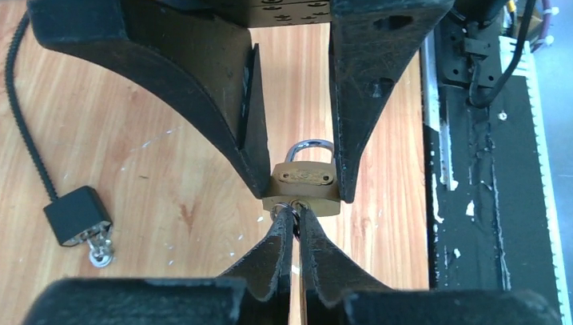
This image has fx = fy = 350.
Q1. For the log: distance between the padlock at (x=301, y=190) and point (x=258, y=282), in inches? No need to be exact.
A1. It comes to 4 inches.

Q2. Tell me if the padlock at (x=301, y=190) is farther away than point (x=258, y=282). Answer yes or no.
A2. Yes.

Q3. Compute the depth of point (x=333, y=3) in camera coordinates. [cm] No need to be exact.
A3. 6 centimeters.

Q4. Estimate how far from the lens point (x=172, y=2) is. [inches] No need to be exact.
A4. Depth: 4 inches.

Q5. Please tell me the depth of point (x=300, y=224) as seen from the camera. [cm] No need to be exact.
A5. Maybe 12 centimeters.

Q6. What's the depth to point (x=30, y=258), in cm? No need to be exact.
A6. About 25 centimeters.

